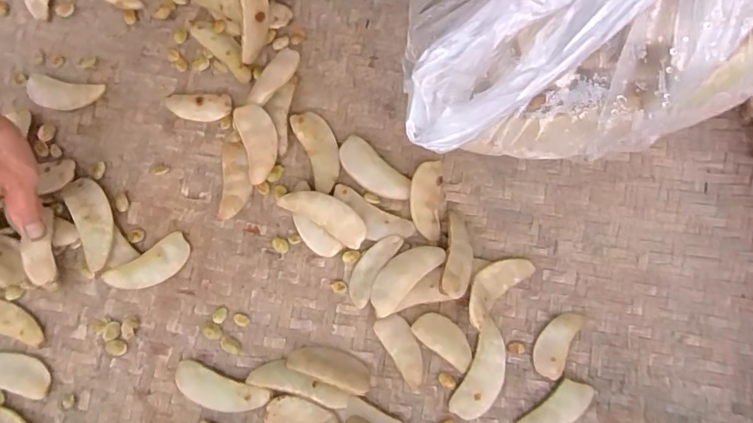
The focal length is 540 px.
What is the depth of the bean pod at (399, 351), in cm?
41.2
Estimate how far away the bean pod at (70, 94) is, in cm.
44.5
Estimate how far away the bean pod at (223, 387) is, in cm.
40.3
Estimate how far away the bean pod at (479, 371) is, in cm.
40.8
